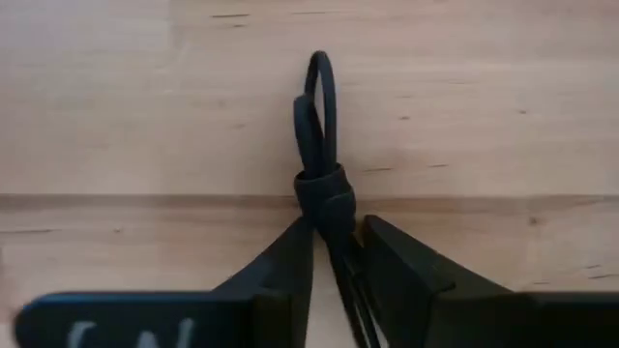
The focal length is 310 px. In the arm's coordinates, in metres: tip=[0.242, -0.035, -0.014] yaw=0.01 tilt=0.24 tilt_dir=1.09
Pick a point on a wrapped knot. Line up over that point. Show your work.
Wrapped knot: at (326, 199)
Where the gripper would land: (341, 231)
Error right in the picture ≈ -0.008 m
Error up in the picture ≈ 0.015 m
Picture right, in the arm's axes = (cos(yaw), sin(yaw)) = (cos(0.01), sin(0.01)) = (1.000, 0.010)
Picture up, in the arm's axes = (-sin(yaw), cos(yaw)) = (-0.010, 1.000)
Move = error right * picture right + error up * picture up = -0.008 * (1.000, 0.010) + 0.015 * (-0.010, 1.000) = (-0.008, 0.015) m
Target = tip + move = (0.242, -0.035) + (-0.008, 0.015) = (0.234, -0.020) m
Distance to move = sqrt((-0.008)^2 + 0.015^2) = 0.017 m
Lined up to begin with (within 0.02 m)? 0.017 < 0.02, so yes
